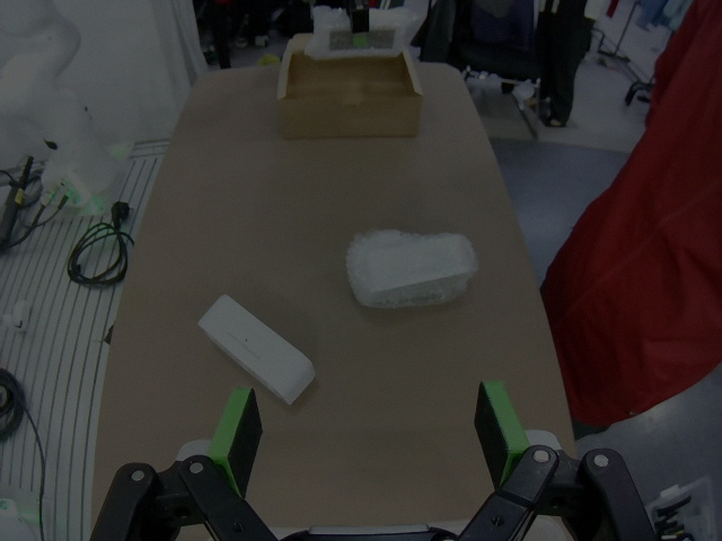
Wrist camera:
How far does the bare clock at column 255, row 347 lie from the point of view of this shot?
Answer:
about 417 millimetres
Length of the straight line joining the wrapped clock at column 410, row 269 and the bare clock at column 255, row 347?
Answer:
about 191 millimetres
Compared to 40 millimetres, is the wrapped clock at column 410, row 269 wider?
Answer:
yes
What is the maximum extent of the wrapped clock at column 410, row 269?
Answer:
about 155 millimetres
